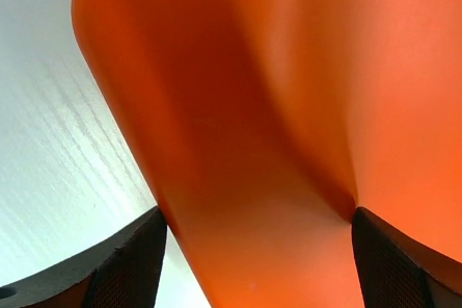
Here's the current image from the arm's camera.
| the orange tray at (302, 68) depth value | 5 inches |
| the orange tray L/R of the jaws | right |
